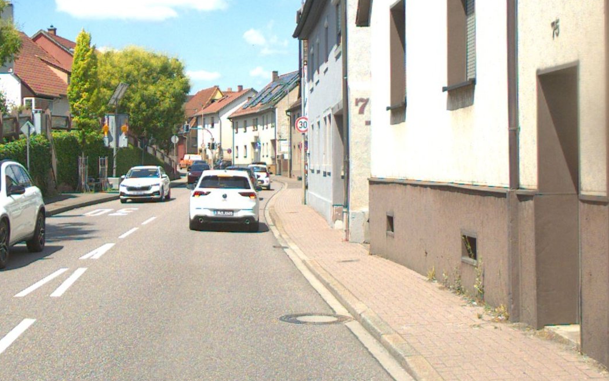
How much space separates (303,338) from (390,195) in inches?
253

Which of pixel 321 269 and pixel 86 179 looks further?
pixel 86 179

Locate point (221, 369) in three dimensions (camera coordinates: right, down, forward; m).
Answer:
(-0.64, 1.32, 7.23)

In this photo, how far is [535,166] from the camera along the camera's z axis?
854cm

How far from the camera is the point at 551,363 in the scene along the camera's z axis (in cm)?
723

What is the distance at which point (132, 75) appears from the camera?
6044cm

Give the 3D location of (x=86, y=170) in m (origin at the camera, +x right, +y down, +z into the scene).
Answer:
(-11.36, -0.99, 47.90)

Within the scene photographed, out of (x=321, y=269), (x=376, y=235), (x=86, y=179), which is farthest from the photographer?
(x=86, y=179)

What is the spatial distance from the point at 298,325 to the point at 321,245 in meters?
9.86

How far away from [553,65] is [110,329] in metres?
4.62

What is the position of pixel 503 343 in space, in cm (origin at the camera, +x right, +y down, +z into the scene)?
(164, 121, 799)

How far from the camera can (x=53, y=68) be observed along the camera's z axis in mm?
69051

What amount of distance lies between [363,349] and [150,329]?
7.01 ft

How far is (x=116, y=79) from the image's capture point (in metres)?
59.9

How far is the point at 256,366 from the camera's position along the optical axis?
746cm

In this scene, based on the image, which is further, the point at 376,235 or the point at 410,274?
the point at 376,235

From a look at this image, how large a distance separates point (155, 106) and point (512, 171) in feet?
172

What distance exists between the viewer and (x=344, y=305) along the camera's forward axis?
1106 centimetres

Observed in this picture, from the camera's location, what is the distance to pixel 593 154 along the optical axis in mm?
7295

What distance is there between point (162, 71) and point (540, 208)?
55929 mm

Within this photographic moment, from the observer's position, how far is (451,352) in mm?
7642

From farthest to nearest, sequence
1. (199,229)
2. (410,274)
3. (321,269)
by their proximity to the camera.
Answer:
(199,229), (321,269), (410,274)

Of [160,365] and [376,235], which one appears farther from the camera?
[376,235]
